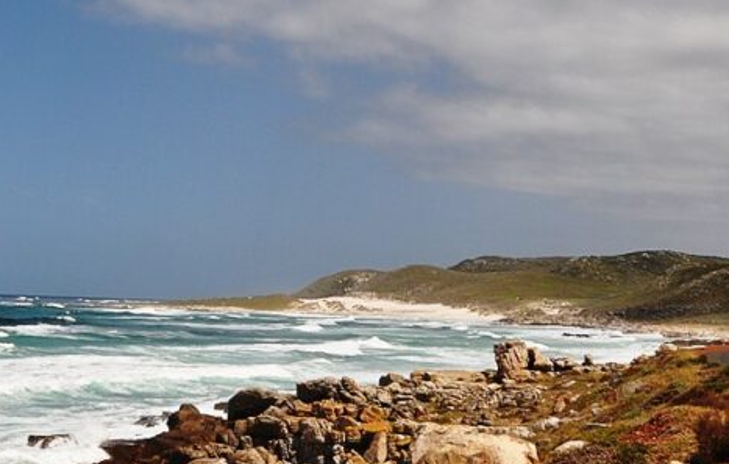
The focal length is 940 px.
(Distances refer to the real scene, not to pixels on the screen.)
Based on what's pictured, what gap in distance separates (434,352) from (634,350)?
14583mm

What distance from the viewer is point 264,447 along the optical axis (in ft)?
105

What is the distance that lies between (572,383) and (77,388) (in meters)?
22.6

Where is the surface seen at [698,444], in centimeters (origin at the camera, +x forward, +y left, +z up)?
(1896, -607, -392)

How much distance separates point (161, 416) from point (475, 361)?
3419 centimetres

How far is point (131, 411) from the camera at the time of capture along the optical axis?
1522 inches

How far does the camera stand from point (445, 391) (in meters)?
41.3

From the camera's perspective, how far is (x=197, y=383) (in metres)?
49.2

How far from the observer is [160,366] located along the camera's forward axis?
55249mm

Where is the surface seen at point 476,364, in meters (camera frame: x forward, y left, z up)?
(65.01, -7.14, -8.77)

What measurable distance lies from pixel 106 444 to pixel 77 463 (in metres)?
2.39

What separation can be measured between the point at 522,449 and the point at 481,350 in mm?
59353

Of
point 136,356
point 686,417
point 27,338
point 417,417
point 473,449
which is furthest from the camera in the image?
point 27,338

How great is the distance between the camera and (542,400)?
1502 inches

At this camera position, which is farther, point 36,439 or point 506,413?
point 506,413

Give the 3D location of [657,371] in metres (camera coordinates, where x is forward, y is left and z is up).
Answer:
(37.51, -10.66, -5.12)

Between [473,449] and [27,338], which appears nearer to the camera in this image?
[473,449]

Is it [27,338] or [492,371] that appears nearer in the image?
[492,371]

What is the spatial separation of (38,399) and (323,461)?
16941mm

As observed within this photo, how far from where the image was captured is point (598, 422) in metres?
28.6

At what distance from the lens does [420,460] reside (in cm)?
1847

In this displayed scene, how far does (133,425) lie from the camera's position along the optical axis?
35314mm

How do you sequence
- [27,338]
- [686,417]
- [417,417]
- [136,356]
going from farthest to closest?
[27,338] > [136,356] > [417,417] > [686,417]
